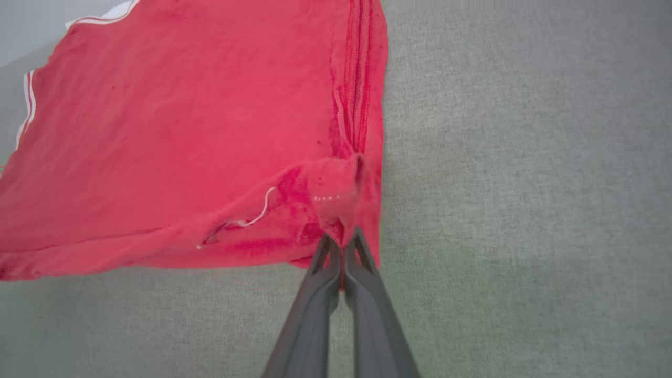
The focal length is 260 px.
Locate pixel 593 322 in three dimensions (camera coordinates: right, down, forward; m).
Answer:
(0.135, 0.070, 0.128)

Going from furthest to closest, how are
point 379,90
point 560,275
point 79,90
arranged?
point 79,90, point 379,90, point 560,275

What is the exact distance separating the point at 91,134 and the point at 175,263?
0.157m

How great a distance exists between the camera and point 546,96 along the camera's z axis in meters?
0.162

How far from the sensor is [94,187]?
21.4 cm

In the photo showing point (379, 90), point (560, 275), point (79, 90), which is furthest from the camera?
point (79, 90)

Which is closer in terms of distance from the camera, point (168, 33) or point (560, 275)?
point (560, 275)

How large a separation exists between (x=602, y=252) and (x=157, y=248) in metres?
0.269

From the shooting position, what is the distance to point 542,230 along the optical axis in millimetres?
144

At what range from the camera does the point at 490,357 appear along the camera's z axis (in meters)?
0.137

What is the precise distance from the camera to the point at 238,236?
0.164m

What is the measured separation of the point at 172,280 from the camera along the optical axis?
0.635 ft

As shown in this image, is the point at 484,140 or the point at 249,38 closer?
the point at 484,140

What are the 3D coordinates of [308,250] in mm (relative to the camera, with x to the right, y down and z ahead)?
(-16, 36, 150)

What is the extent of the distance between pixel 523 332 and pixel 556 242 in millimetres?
53

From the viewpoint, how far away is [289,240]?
156 millimetres

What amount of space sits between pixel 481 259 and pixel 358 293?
0.109 metres

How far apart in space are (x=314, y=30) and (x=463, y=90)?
12.6 centimetres

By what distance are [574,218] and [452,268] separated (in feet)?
0.242

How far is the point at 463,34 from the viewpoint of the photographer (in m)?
0.191

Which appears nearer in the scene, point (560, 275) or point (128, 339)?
point (560, 275)

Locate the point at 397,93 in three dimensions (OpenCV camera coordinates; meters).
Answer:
(0.044, -0.069, 0.186)

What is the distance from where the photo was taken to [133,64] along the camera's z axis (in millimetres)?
243
